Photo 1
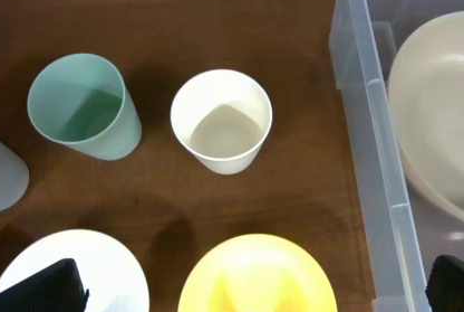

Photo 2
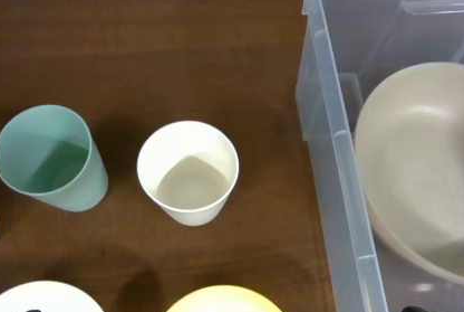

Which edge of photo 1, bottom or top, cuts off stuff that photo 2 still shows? top
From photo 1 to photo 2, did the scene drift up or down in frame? down
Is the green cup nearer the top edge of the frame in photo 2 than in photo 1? no
